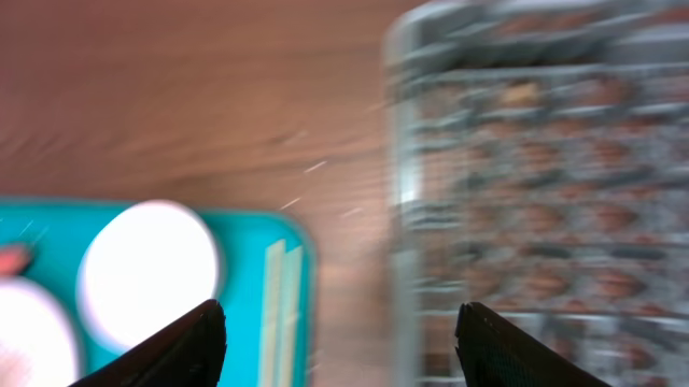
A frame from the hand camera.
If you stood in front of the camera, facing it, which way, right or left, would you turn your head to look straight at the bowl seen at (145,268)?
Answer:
Right
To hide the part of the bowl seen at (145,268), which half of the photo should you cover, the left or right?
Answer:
Left
